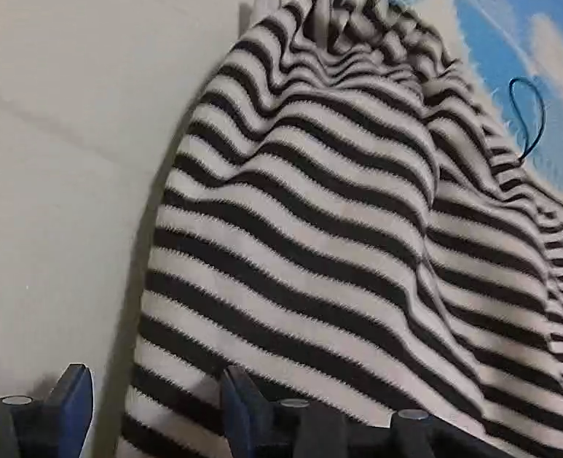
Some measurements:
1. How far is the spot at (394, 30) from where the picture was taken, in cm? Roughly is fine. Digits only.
26
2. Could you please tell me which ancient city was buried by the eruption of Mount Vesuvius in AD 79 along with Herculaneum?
The Roman city of Pompeii was buried by that eruption.
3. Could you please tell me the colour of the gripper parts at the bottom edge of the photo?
Dark grey or black
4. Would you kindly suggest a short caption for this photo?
Gathered fabric seen from a gripper camera
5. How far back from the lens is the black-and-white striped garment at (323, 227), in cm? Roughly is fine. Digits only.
20
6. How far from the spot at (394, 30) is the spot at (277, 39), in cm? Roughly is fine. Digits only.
7
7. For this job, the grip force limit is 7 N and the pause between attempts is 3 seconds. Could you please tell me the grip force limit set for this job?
7 N
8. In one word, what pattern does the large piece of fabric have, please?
Striped
